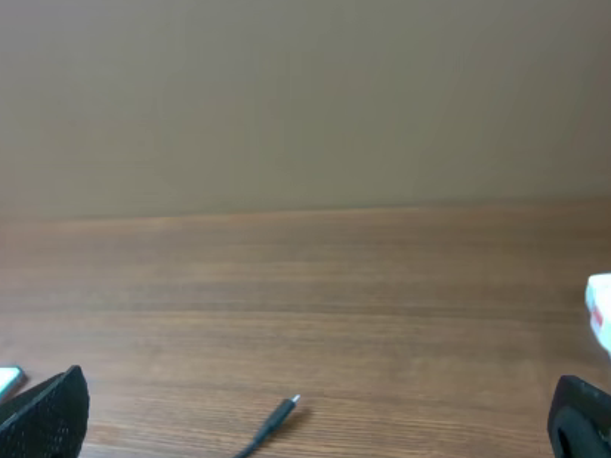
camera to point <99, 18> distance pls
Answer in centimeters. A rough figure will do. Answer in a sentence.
The camera is separated from point <99, 18> by 60 cm.
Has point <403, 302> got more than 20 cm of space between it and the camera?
Yes.
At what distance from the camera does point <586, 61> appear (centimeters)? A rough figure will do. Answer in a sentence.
Point <586, 61> sits 51 cm from the camera.
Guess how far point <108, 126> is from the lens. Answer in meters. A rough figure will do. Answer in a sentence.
The depth of point <108, 126> is 0.67 m.
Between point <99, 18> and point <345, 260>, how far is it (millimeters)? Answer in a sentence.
A straight line from point <345, 260> to point <99, 18> would be 429 mm long.
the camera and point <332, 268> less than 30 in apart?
Yes.
